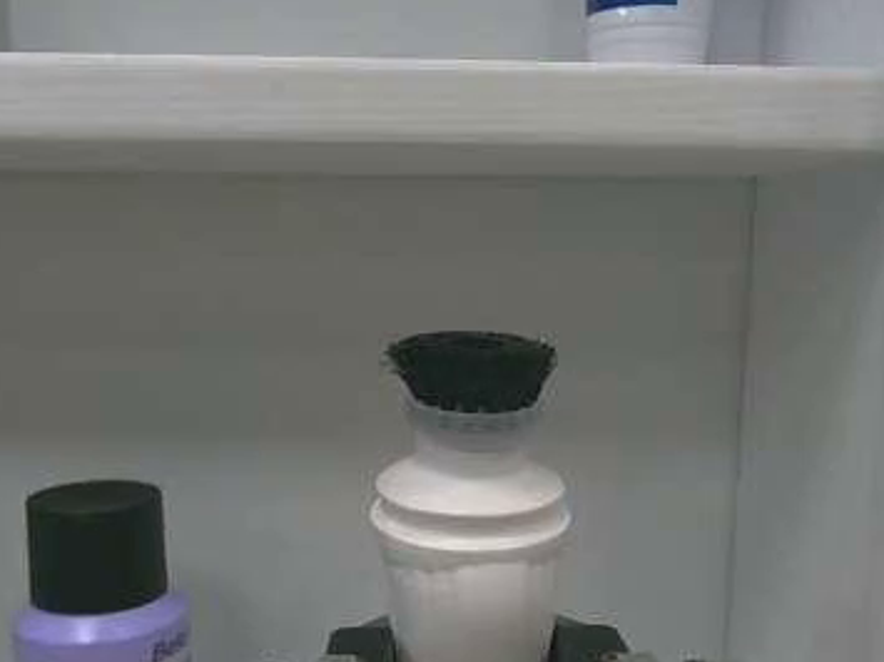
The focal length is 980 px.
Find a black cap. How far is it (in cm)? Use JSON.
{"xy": [95, 533], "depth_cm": 24.1}
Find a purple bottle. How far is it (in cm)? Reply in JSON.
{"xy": [100, 633], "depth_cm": 24.2}
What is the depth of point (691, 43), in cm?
26.1
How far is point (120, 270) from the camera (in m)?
0.300
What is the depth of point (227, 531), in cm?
31.7
